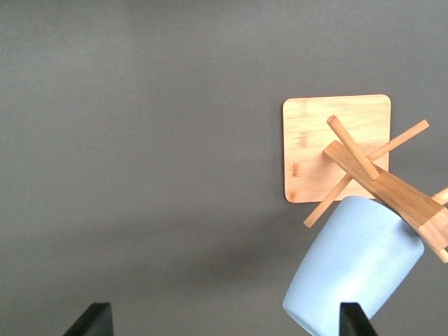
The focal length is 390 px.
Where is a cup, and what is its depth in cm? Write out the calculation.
Position in the image: (364, 252)
Opposite edges: (305, 329), (393, 212)
Size in pixels = sqrt((393 - 305)^2 + (329 - 212)^2) = 146 px
True size: about 11.1 cm
Distance from the camera = focal length * true size / size in pixels = 390 * 11.1 / 146 = 29.7 cm
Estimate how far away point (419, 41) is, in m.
0.563
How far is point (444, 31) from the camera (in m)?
0.560
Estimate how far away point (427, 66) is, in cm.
57.1
